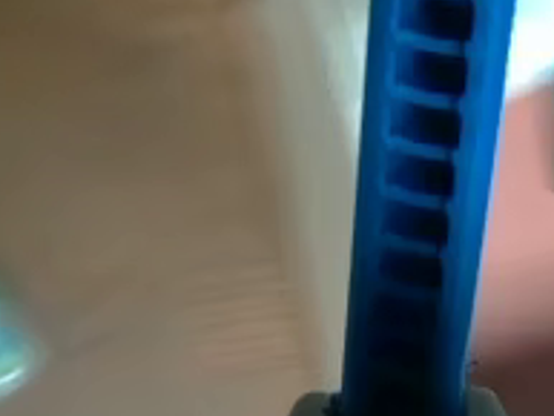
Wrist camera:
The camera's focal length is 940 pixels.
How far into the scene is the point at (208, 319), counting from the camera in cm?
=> 33.5
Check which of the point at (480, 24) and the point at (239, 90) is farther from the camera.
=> point at (239, 90)
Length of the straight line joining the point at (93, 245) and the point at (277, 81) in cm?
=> 8.4
